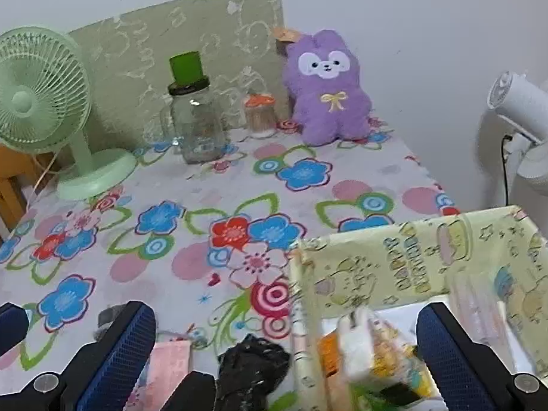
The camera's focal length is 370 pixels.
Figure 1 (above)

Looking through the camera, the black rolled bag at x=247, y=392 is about 239 millimeters away.
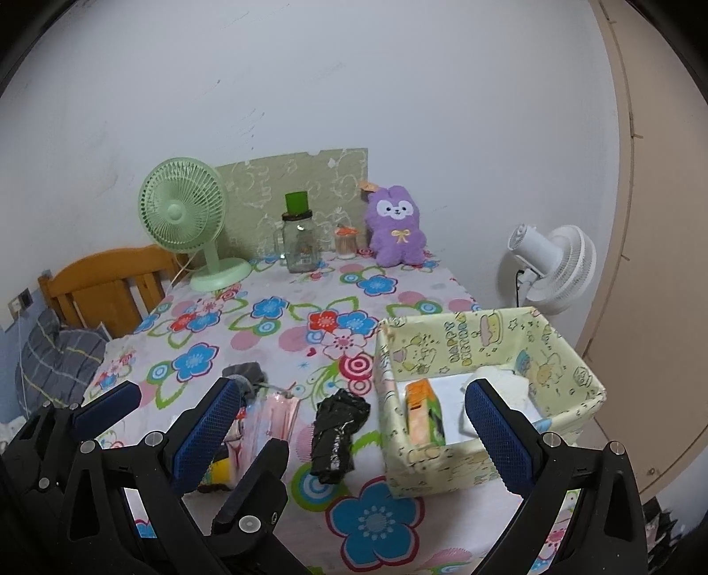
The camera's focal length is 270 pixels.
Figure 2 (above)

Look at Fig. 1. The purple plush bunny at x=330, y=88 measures 134 millimeters across.
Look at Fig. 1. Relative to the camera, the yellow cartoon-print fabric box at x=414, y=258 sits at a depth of 281 millimeters.
